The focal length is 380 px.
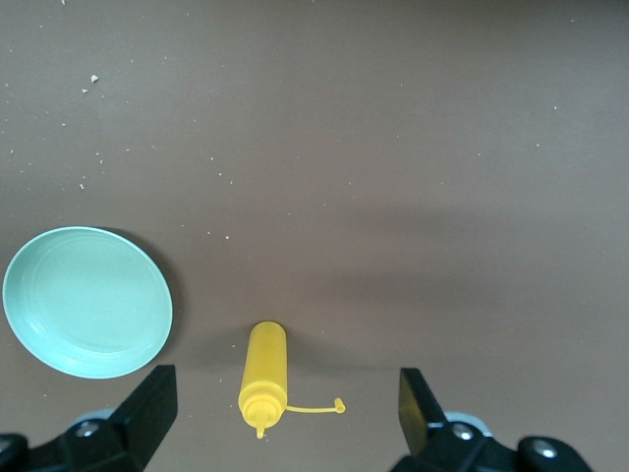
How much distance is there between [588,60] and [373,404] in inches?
20.10

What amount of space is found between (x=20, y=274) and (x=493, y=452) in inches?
21.03

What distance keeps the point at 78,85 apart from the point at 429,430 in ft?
1.59

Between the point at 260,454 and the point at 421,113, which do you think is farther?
the point at 260,454

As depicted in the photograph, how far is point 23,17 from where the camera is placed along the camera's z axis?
401 millimetres

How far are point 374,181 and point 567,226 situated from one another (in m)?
0.26

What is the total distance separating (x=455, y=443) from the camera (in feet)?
0.32

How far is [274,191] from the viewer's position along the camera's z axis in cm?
45.8

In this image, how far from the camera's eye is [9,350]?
0.49m

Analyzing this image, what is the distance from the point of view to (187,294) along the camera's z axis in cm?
48.5

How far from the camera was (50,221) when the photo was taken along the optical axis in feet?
1.49

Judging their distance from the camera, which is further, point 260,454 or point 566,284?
point 260,454

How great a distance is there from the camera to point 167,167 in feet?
1.46

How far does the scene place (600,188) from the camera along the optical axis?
475mm

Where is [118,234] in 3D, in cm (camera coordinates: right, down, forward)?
(-24.3, -0.4, 46.2)

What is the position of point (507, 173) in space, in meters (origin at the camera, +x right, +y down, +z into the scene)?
(0.234, -0.079, 0.465)

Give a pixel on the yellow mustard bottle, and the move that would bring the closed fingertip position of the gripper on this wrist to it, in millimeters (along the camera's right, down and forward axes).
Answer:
[263,375], offset (-43, 78, 216)

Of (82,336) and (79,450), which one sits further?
(82,336)
